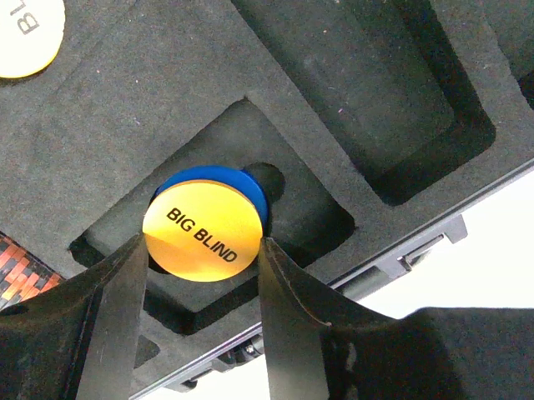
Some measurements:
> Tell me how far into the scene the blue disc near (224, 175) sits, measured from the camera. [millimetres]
134 millimetres
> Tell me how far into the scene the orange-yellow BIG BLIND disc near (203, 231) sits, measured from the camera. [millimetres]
140 millimetres
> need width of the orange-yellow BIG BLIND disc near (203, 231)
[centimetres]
4.6 centimetres
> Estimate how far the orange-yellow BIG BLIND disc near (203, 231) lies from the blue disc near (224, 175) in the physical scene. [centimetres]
2.3 centimetres
